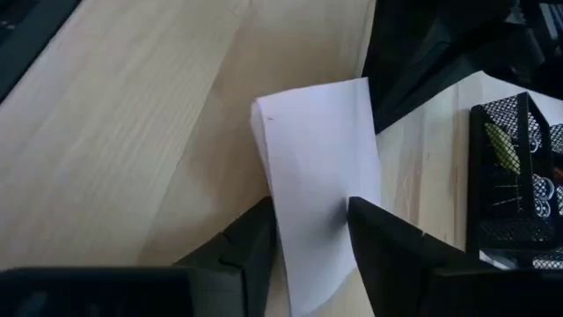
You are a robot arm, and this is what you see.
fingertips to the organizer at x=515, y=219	0.14 m
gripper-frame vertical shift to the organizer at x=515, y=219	down by 0.04 m
